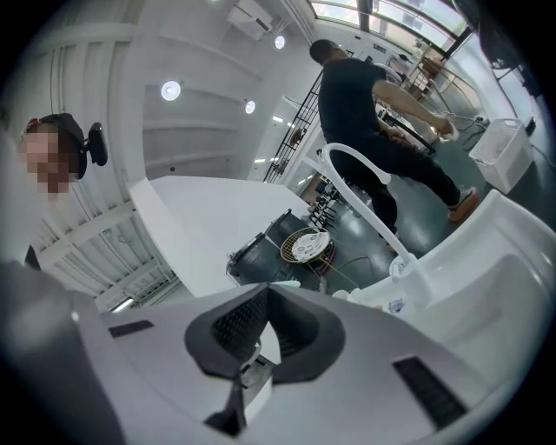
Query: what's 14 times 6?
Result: 84
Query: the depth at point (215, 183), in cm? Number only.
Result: 297
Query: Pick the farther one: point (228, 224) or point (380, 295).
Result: point (228, 224)
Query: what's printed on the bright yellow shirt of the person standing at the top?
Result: The shirt that person is wearing is dark, not bright yellow.
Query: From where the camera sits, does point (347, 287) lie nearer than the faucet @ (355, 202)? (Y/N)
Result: N
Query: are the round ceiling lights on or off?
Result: on
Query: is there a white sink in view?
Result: yes, there is
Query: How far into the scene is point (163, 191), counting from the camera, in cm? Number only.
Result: 218
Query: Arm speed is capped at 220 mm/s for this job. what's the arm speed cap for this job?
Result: The arm speed cap is 220 mm/s.
